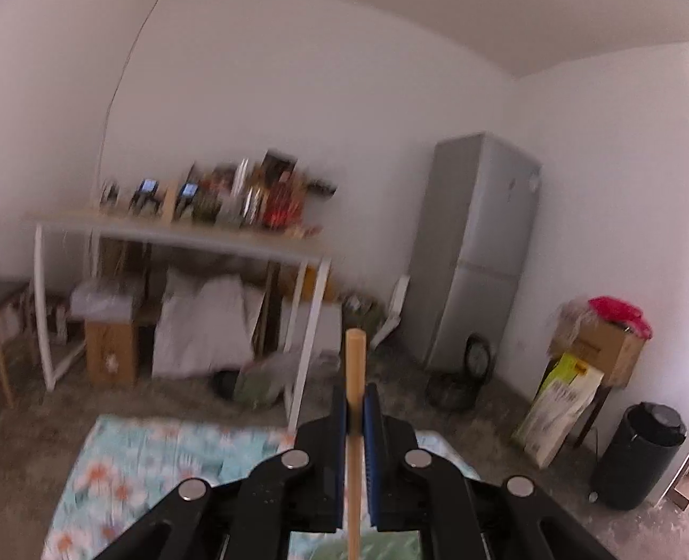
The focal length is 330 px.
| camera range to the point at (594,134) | 61.7 inches |
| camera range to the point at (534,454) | 45.9 inches |
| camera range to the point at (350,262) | 91.2 inches |
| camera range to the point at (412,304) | 90.1 inches |
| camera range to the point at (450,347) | 79.4 inches |
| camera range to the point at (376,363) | 78.4 inches |
